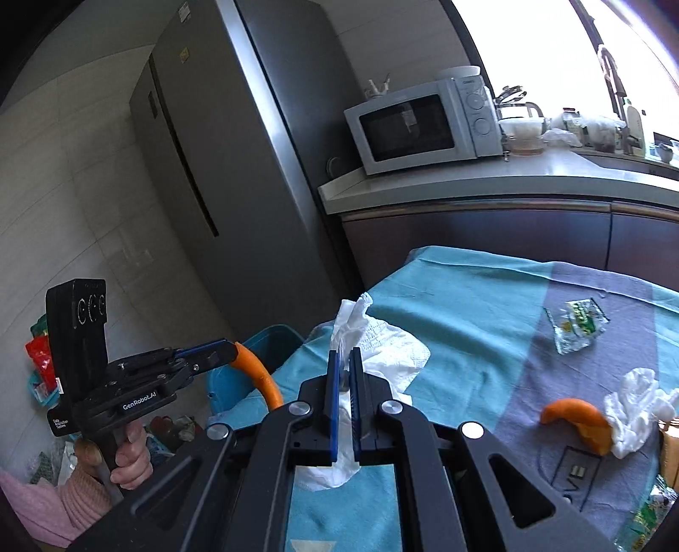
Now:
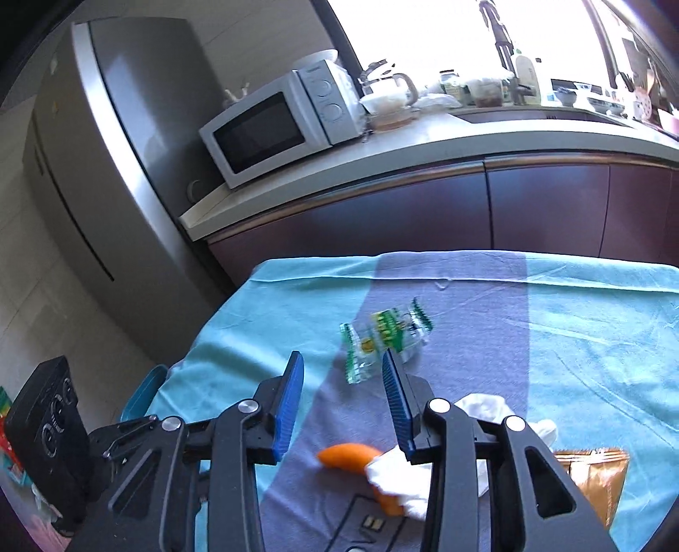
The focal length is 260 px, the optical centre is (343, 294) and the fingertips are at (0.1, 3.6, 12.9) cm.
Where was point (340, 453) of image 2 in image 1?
[567, 404]
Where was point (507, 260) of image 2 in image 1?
[641, 285]
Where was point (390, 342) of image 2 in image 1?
[584, 326]
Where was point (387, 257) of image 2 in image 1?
[557, 265]
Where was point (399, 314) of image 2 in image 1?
[586, 306]
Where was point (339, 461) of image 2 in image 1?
[565, 412]
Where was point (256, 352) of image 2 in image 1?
[451, 321]
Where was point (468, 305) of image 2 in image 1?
[620, 312]
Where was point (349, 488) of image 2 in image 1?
[561, 441]
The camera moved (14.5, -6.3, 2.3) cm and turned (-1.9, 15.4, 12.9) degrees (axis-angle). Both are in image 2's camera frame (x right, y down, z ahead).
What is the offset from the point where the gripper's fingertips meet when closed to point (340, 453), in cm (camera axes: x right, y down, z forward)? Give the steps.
Same point in image 1: (567, 404)
Lens distortion: too large to triangulate
Depth by eye: about 15.0 cm
Right of the camera: about -0.1 cm
Down from the camera: about 10.6 cm
From the fingertips = (right, down, depth) - fingertips = (-0.1, 10.6, 15.0) - (0.1, 3.6, 12.9) = (-0.2, 7.0, 2.1) cm
Between the fingers? no
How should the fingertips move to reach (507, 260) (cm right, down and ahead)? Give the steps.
Same point in image 1: (641, 285)
Lens distortion: too large to triangulate
Depth by eye: about 23.0 cm
Right of the camera: about 17.1 cm
Down from the camera: about -3.5 cm
From the fingertips = (right, down, depth) - fingertips = (17.1, -3.5, 23.0) - (0.1, 3.6, 12.9) = (17.0, -7.1, 10.1) cm
Between the fingers? no
